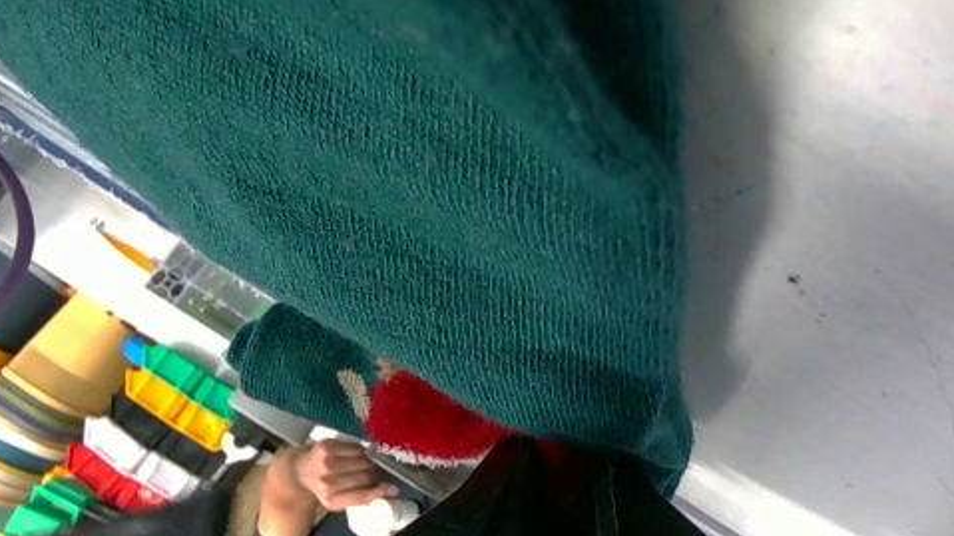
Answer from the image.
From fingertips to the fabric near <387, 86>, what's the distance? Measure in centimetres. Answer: Around 9.1 cm, I'd say.
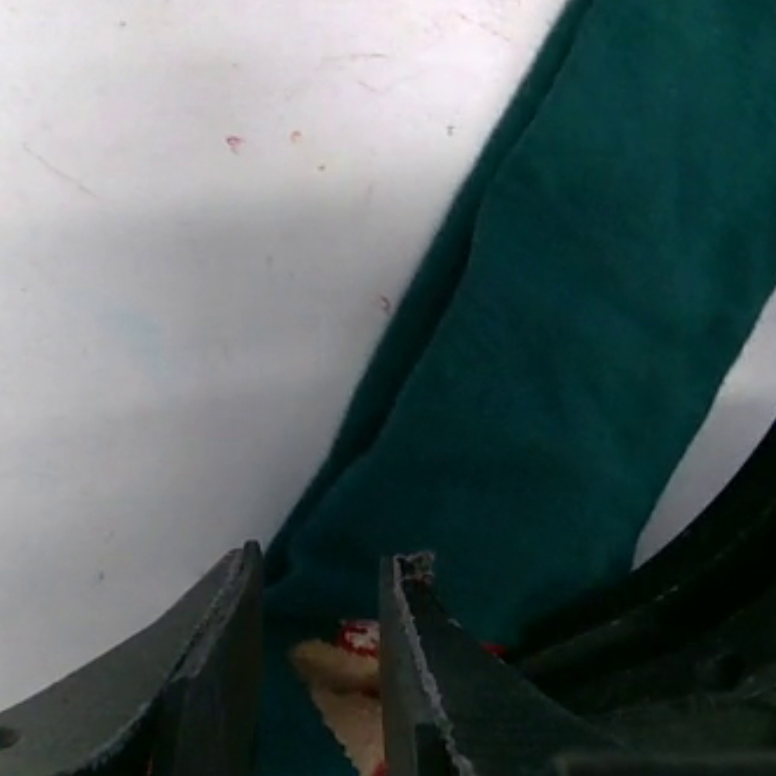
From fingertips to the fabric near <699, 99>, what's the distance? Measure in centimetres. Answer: Around 13.9 cm, I'd say.
